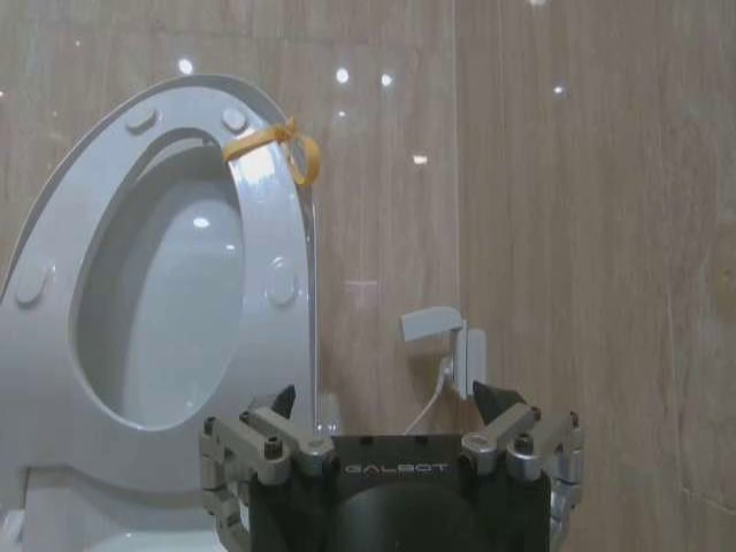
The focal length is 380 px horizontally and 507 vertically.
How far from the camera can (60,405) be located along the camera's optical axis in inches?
16.53

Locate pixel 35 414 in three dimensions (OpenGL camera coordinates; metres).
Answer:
(-0.387, -0.114, -0.421)

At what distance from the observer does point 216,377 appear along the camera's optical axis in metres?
0.49

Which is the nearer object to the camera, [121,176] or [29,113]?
[121,176]

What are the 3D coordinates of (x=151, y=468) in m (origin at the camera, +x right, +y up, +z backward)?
(-0.262, -0.166, -0.436)

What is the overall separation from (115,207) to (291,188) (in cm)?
23.5

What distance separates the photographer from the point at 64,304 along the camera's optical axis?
43.3cm

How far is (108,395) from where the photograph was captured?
46.0 cm

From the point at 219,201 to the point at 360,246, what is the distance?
10.50 inches

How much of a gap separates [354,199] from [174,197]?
0.32m

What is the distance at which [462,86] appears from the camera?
733 millimetres

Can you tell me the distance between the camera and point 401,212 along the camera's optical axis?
2.404 feet

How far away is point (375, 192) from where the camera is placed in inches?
29.02

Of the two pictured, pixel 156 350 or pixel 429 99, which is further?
pixel 429 99

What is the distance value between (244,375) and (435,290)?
1.349 ft

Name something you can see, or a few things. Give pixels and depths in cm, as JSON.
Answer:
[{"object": "raised lid", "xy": [173, 299], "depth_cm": 52.2}]

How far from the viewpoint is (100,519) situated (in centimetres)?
45.0
